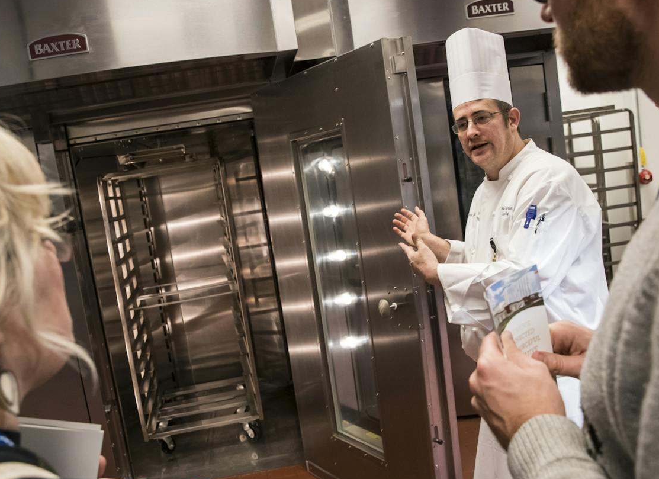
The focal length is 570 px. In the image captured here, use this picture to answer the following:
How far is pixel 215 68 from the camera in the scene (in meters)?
2.85

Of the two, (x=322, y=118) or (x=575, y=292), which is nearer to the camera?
(x=575, y=292)

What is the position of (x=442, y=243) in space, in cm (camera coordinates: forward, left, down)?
(239, -47, 2)

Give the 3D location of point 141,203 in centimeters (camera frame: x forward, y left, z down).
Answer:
(440, 145, -27)

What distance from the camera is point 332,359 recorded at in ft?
10.2

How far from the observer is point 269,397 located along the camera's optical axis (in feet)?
15.4

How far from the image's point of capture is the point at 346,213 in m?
2.81

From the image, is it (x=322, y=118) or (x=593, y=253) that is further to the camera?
(x=322, y=118)

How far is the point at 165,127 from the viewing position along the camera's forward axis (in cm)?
337

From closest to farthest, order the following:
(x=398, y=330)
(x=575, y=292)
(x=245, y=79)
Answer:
1. (x=575, y=292)
2. (x=398, y=330)
3. (x=245, y=79)

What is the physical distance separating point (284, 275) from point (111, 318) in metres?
1.73

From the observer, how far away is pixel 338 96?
8.52 feet

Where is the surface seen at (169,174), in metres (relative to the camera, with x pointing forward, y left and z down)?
(4.43, 1.24, -0.50)

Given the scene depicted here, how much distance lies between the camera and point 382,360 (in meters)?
2.64

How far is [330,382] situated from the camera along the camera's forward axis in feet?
10.2

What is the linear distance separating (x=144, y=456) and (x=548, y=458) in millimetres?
3824

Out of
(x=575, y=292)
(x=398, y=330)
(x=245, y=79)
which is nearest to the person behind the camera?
(x=575, y=292)

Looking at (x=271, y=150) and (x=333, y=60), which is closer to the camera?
(x=333, y=60)

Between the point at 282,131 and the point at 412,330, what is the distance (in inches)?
51.7

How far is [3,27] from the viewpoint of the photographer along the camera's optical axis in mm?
2583

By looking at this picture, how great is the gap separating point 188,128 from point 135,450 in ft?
7.72

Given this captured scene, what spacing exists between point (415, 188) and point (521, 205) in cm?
44

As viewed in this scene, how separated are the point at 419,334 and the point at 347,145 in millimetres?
896
